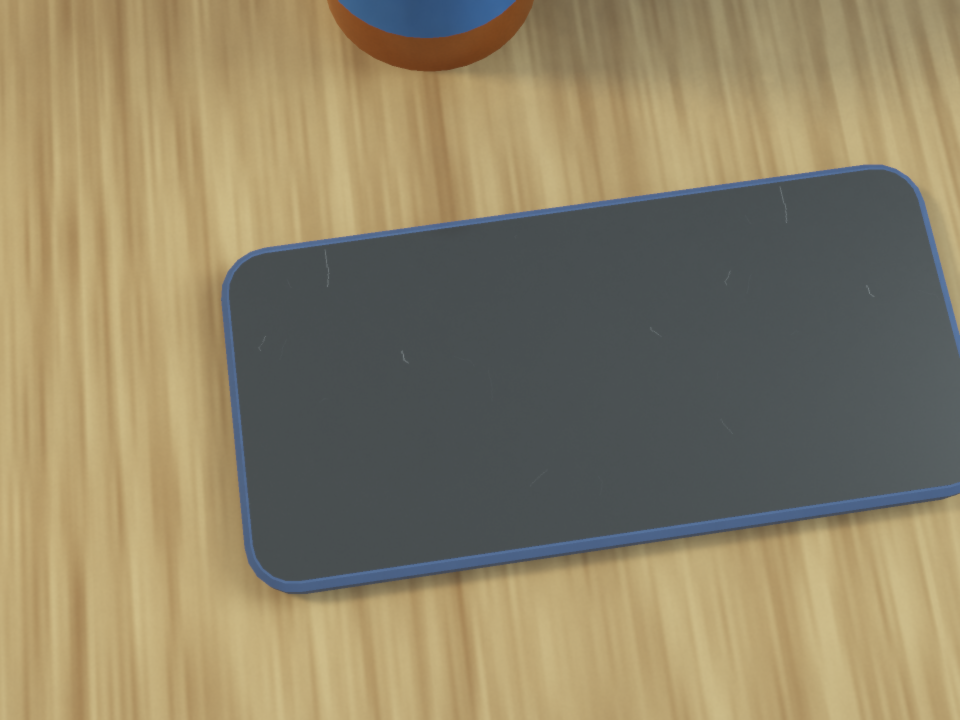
Q1. I'd like the distance from the camera to the phone seen at (590, 377). Use a full sentence.
A1. The camera depth at the phone seen at (590, 377) is 0.258m.

Q2. How far apart are the phone seen at (590, 377) and the spot at pixel (54, 147) in real space, point to point? Use a full sentence.
A2. The actual distance between the phone seen at (590, 377) and the spot at pixel (54, 147) is close to 0.133m.

Q3. I'm wondering how far the spot at pixel (534, 460) is from the spot at pixel (285, 199). Use a full sentence.
A3. As the crow flies, the spot at pixel (285, 199) to the spot at pixel (534, 460) is 0.083m.

Q4. Looking at this photo, what's the depth of the spot at pixel (54, 147)? Use a full sentence.
A4. The depth of the spot at pixel (54, 147) is 0.282m.

Q5. Quick one: depth of the spot at pixel (929, 140)? Use a full sentence.
A5. The spot at pixel (929, 140) sits 0.282m from the camera.

